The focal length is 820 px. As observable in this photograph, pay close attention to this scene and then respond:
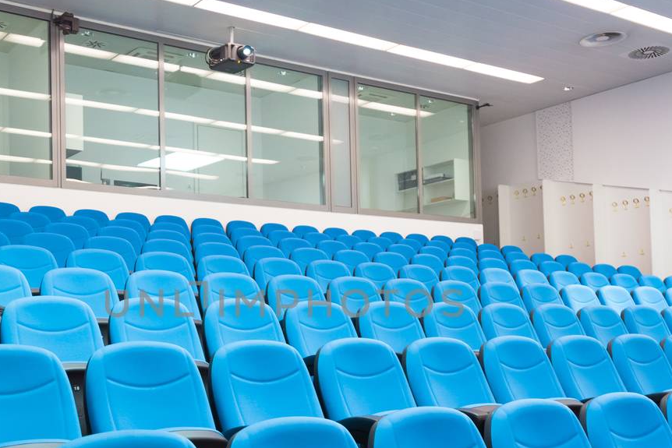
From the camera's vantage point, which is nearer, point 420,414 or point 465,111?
point 420,414

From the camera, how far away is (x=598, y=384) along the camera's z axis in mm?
3520

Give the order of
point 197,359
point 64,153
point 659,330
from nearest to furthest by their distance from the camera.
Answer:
point 197,359 → point 659,330 → point 64,153

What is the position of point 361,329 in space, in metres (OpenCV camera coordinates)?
(0.12, 0.50, 3.92)

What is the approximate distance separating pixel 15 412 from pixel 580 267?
6.60 m

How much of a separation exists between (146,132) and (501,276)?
3.65m

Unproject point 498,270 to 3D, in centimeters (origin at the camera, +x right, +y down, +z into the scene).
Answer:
(122, 36, 632)

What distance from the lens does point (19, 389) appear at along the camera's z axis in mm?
2019

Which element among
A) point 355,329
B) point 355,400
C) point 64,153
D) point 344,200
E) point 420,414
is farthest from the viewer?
point 344,200

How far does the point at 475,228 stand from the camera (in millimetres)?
10386

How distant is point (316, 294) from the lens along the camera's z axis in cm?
416

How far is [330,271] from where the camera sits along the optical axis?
5183mm

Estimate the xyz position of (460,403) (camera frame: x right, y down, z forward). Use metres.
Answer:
(0.45, 0.65, 2.95)

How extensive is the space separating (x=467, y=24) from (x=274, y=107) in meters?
2.18

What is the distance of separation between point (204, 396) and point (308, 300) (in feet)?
5.79

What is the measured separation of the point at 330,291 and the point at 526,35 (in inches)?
194

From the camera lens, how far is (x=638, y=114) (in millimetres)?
9967

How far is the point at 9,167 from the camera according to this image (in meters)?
6.92

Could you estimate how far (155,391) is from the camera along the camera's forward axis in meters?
2.22

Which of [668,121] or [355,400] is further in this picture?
[668,121]

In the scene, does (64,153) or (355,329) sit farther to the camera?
(64,153)

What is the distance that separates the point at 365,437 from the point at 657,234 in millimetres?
7337

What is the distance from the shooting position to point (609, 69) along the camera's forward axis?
953 centimetres
